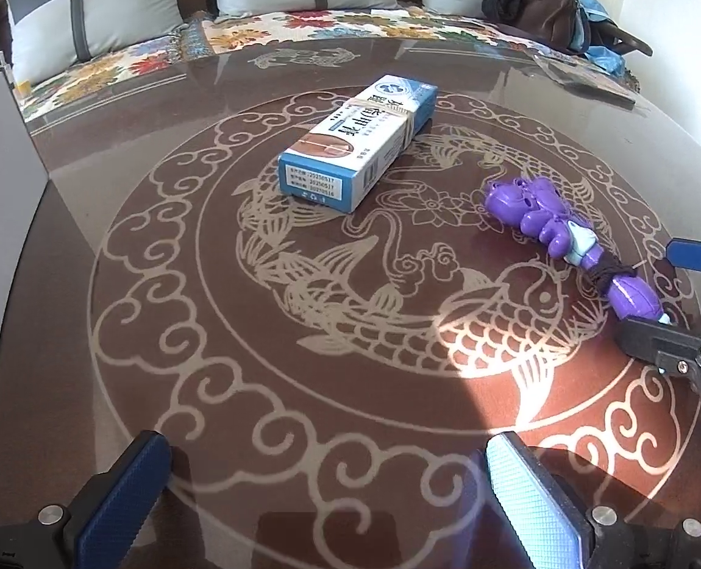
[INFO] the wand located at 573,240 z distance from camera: 0.15 m
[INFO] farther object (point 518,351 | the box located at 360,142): the box located at 360,142
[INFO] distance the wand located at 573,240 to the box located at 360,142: 0.11 m
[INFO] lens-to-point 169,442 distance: 0.11 m
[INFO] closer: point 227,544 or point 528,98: point 227,544
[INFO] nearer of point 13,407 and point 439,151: point 13,407
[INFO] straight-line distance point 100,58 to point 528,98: 1.02 m
